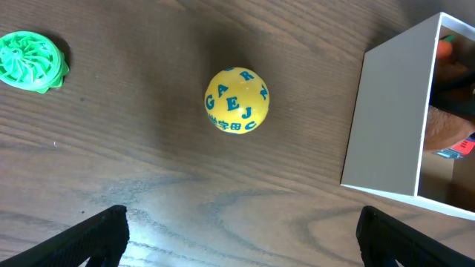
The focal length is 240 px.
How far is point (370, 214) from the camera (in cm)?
8.7
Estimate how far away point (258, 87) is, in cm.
22.3
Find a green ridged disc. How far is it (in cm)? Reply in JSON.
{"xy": [30, 61], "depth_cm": 21.0}
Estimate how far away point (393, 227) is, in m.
0.075
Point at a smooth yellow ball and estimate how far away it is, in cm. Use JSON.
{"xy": [237, 100], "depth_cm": 21.5}
